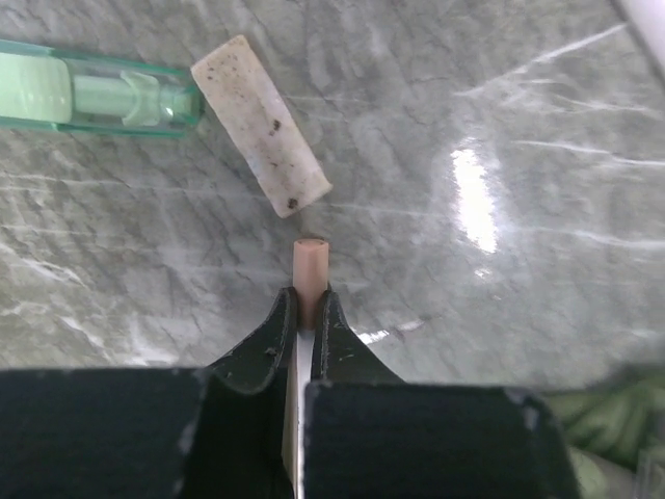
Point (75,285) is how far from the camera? Approx. 15.5 centimetres.
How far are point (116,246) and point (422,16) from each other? Approx. 13.3 centimetres.
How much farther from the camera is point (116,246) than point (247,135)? Approx. 2.3 centimetres.
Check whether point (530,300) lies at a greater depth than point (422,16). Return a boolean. True
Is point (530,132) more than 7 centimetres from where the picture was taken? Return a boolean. True
